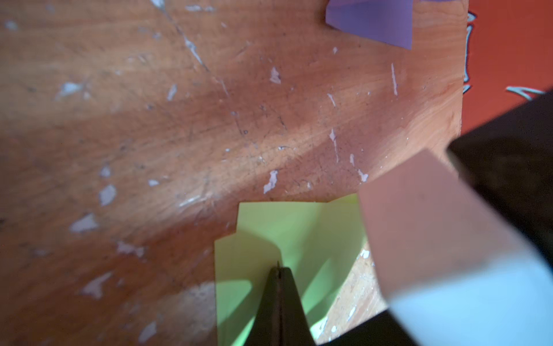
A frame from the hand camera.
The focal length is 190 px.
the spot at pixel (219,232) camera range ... 76 millimeters
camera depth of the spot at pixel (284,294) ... 75 millimeters
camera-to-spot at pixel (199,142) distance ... 68 millimeters
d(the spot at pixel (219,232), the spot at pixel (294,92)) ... 70 millimeters
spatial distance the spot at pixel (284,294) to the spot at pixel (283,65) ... 91 millimeters
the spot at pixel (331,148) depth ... 120 millimeters
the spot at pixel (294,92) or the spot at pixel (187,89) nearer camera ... the spot at pixel (187,89)
